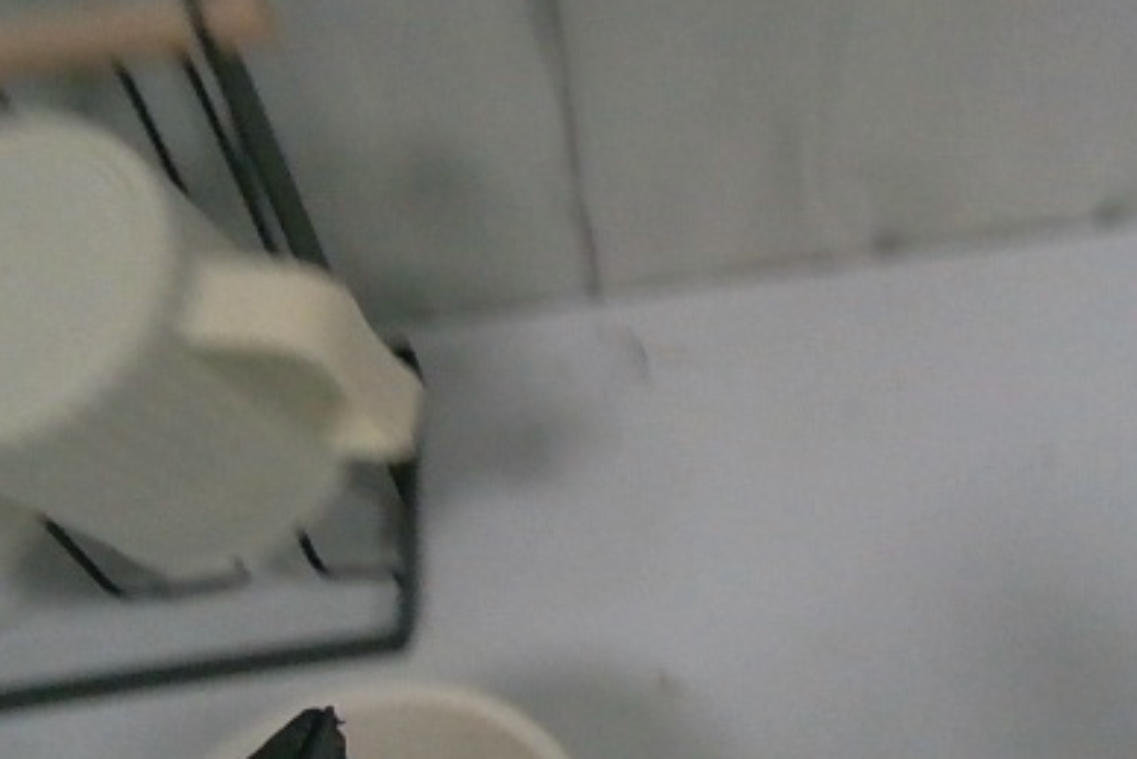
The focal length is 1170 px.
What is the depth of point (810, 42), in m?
0.368
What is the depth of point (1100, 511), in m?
0.348
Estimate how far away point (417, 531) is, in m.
0.365
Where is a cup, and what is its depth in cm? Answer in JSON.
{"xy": [39, 323], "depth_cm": 21.9}
